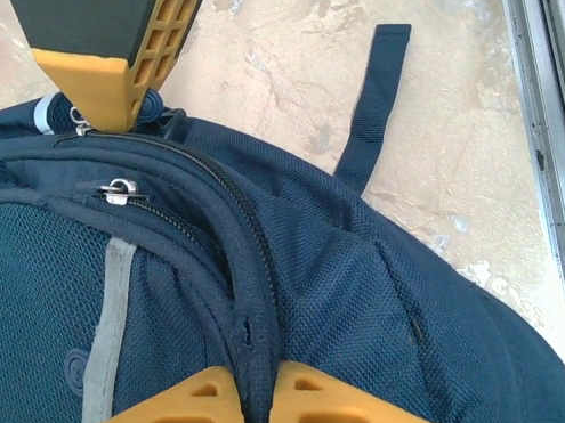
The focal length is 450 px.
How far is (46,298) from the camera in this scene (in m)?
0.12

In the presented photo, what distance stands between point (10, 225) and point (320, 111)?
22.6 cm

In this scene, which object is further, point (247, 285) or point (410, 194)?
point (410, 194)

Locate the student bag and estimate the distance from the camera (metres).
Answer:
[393,330], 0.115 metres

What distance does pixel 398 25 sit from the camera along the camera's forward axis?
0.32m

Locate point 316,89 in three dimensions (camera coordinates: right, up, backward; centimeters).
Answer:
(2.4, 8.7, -32.1)

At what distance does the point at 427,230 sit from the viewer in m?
0.26

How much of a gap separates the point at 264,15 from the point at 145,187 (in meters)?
0.28

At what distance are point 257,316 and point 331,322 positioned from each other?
27 millimetres

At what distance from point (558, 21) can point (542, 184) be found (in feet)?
0.38

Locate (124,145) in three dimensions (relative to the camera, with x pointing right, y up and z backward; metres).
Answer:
(-0.050, 0.021, -0.139)

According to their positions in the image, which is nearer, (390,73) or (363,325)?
(363,325)

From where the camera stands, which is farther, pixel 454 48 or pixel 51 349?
pixel 454 48

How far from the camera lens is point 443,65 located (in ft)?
0.99

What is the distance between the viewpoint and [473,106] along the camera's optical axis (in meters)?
0.29

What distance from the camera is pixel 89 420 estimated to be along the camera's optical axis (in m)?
0.12

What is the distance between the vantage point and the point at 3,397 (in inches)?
5.04

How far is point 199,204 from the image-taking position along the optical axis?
11.8 centimetres
